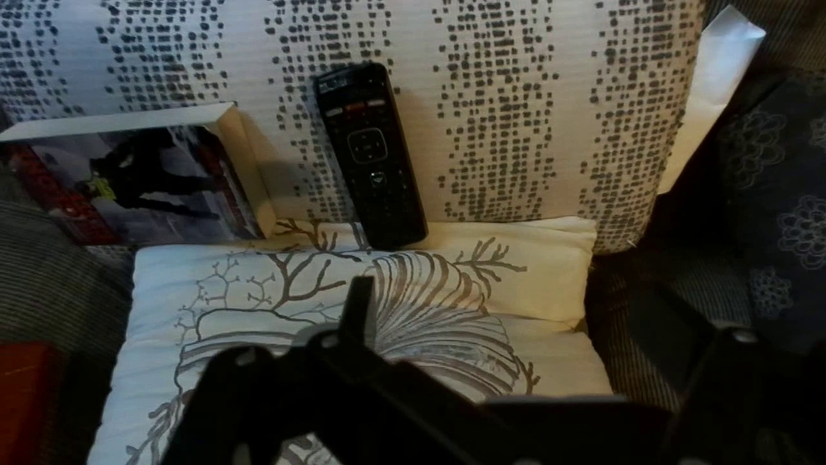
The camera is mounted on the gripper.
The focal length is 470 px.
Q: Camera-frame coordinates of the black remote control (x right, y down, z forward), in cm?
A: (-4.2, -9.9, 32.4)
